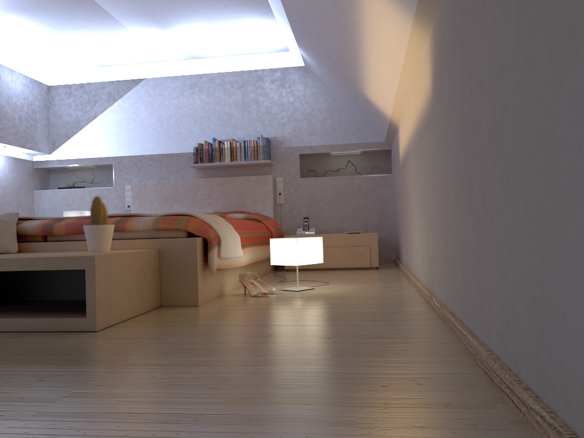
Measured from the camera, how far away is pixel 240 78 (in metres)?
5.74

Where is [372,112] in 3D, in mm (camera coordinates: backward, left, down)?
(-4740, -756, -997)

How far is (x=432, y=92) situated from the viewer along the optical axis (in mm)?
2238

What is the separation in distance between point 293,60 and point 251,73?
50 centimetres

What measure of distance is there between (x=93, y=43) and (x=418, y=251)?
4099 mm

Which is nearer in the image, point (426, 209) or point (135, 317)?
point (135, 317)

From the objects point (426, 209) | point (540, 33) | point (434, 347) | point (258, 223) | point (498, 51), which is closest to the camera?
point (540, 33)

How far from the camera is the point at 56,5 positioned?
4.36 meters

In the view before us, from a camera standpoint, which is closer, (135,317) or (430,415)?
(430,415)

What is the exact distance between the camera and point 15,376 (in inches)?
55.6

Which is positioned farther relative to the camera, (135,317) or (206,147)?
(206,147)

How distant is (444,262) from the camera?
206cm

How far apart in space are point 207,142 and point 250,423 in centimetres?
493

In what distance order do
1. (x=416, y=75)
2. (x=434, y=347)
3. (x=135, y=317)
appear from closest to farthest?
(x=434, y=347), (x=135, y=317), (x=416, y=75)

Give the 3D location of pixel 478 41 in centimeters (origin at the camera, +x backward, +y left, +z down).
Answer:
(-135, -50, -47)

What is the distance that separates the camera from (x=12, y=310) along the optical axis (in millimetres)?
2312

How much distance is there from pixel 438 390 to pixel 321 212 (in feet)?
14.6

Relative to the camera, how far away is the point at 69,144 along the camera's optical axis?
6027 millimetres

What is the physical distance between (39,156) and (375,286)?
469cm

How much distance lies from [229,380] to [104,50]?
16.6 feet

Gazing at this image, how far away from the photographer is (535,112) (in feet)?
3.04

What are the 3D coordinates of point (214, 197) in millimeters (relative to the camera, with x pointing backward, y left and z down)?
(-5658, 871, -239)

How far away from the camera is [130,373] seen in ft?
4.62
